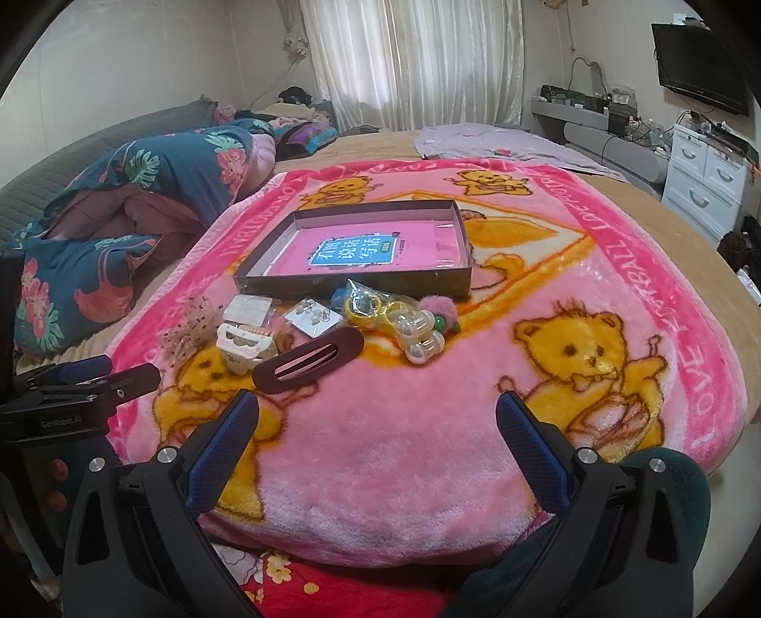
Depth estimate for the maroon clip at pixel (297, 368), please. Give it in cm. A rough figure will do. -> 25
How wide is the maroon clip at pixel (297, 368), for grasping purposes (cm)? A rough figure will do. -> 3
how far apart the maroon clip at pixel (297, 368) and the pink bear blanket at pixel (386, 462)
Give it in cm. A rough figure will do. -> 11
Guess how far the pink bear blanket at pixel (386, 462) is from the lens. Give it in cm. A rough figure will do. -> 20
